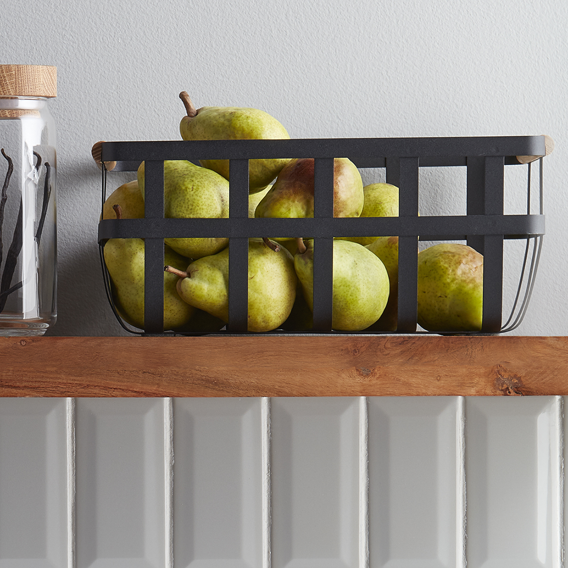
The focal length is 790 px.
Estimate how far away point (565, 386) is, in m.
0.60
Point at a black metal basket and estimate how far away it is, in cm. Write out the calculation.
Location: (323, 221)
Opposite edges: (102, 221), (541, 217)
Size in the image = sqrt((541 - 102)^2 + (221 - 217)^2) = 439 px
Physical size ≈ 34.4 cm
Depth = focal length * physical size / size in the image = 790 * 34.4 / 439 = 61.9 cm
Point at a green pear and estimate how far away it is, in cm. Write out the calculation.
Location: (261, 285)
Opposite edges: (178, 284), (296, 285)
Size in the image = sqrt((296 - 178)^2 + (285 - 284)^2) = 118 px
Physical size ≈ 9.2 cm
Depth = focal length * physical size / size in the image = 790 * 9.2 / 118 = 61.6 cm
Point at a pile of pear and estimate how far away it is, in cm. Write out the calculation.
Location: (278, 253)
Opposite edges: (104, 208), (479, 290)
Size in the image = sqrt((479 - 104)^2 + (290 - 208)^2) = 384 px
Physical size ≈ 30.7 cm
Depth = focal length * physical size / size in the image = 790 * 30.7 / 384 = 63.2 cm
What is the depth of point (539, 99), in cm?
80.8
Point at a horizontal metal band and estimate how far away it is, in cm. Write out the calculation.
Location: (330, 228)
Opposite edges: (98, 228), (541, 225)
Size in the image = sqrt((541 - 98)^2 + (228 - 225)^2) = 443 px
Physical size ≈ 34.5 cm
Depth = focal length * physical size / size in the image = 790 * 34.5 / 443 = 61.5 cm
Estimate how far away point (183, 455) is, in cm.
69.0
